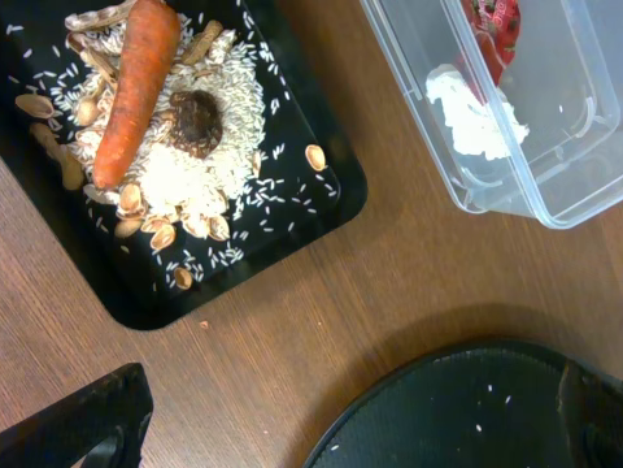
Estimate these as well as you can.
gripper approach distance the carrot: 9 in
fingertip aim correction toward the carrot: Left 5 in, then up 3 in
the shallow black tray at pixel (x=125, y=274) L/R of the jaws: Left
fingertips to the shallow black tray at pixel (x=125, y=274) along approach axis: 7 in
